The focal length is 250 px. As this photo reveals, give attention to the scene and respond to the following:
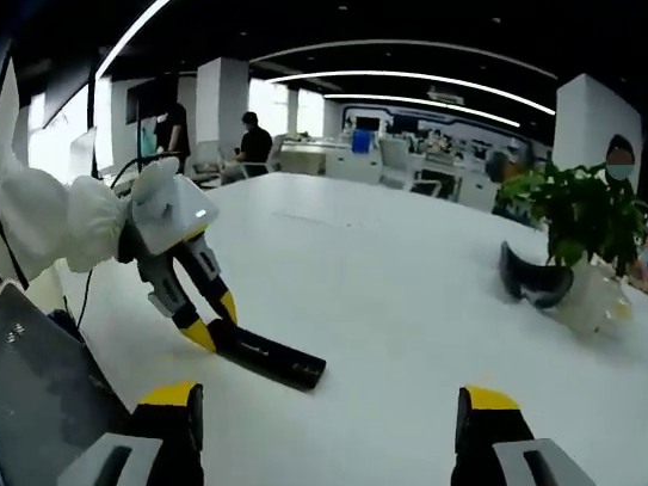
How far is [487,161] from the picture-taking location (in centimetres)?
254.7

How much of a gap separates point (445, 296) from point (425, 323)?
86mm

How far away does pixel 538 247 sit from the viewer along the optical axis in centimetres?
61.8

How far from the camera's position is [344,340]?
28.7cm

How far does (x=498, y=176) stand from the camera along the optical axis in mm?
2326

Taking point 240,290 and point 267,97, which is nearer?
point 240,290

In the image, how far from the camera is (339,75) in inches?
183.43

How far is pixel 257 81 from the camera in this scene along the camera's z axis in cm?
418.7

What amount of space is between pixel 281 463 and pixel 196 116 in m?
4.35

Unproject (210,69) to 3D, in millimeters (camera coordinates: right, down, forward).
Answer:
(-1741, -2737, 2937)

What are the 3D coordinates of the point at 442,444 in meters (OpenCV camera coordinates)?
(0.109, 0.181, 0.156)

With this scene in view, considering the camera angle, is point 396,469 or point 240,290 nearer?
point 396,469

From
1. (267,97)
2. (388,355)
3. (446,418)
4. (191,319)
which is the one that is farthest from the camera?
(267,97)

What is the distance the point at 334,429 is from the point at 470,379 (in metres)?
0.17

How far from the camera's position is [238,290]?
37.0 cm

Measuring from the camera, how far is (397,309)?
342mm

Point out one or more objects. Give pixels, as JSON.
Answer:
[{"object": "potted plant", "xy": [576, 217]}]

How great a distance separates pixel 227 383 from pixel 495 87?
5.54 meters
